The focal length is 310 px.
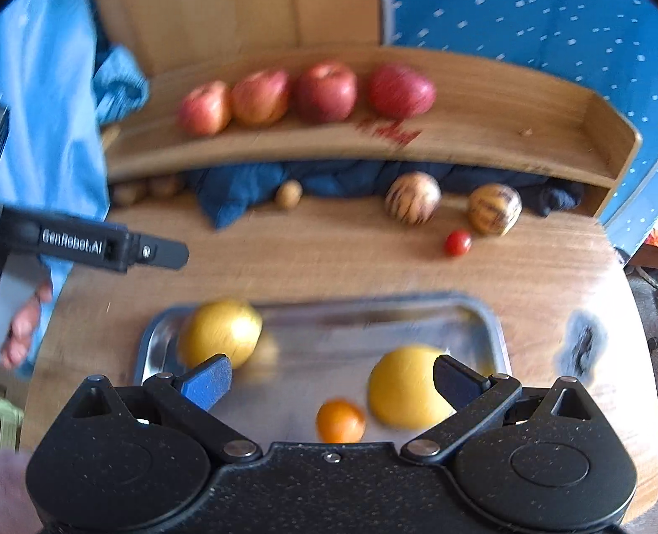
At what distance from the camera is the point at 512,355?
22.3 centimetres

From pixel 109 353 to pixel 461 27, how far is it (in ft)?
1.649

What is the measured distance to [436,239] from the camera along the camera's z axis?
0.970 ft

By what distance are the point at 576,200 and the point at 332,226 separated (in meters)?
0.302

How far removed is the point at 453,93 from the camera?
30.8 centimetres

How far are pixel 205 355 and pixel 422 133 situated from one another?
11.12 inches

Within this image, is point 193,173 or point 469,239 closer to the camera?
point 469,239

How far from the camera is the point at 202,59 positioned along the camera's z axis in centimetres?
31.5

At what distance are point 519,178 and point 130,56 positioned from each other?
496 mm

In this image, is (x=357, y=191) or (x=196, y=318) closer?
(x=196, y=318)

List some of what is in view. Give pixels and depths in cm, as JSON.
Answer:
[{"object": "big golden-brown fruit", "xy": [219, 331], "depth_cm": 20.1}, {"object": "cherry tomato", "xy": [457, 243], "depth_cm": 27.3}, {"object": "large yellow fruit", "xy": [406, 385], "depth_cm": 17.9}, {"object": "metal tray", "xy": [494, 329], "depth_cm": 22.5}, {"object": "wooden shelf", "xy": [516, 119], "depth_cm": 30.3}, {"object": "crumpled blue cloth", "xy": [244, 187], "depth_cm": 31.7}]

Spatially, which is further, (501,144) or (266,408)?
(501,144)

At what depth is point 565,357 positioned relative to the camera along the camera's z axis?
8.39 inches

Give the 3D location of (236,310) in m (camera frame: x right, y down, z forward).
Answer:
(-0.065, 0.030, 0.213)

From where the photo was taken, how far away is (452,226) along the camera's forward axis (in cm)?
30.4

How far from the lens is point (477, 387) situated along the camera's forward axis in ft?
0.287

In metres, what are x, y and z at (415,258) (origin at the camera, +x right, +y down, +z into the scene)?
(0.081, -0.009, 0.285)

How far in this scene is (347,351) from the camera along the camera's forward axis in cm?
24.0
